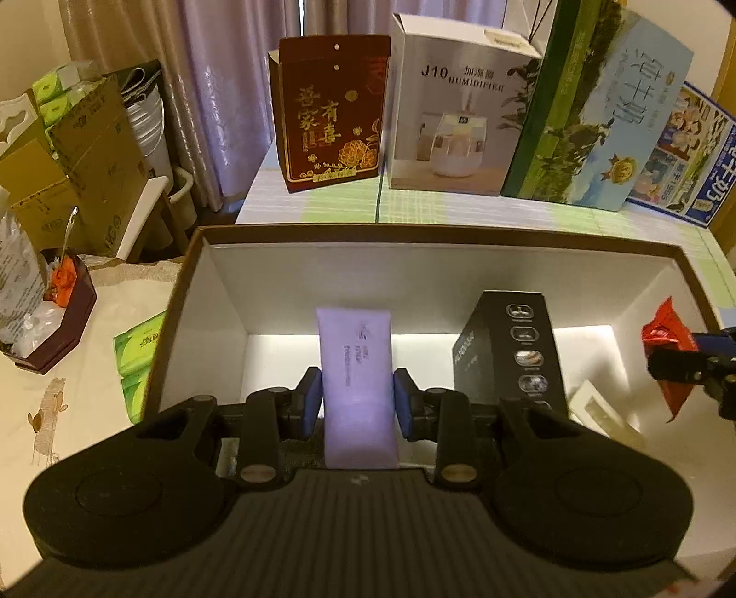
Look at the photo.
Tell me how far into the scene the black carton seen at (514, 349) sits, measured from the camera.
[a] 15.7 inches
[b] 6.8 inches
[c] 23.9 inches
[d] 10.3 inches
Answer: b
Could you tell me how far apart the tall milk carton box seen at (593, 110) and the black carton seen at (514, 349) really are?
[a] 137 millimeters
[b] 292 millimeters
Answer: b
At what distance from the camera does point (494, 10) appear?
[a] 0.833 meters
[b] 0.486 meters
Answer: a
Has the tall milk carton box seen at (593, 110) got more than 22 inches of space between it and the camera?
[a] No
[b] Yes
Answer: a
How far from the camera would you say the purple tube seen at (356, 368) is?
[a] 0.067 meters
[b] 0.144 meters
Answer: b
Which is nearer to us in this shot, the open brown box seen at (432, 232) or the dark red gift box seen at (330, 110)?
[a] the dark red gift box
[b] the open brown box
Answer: b
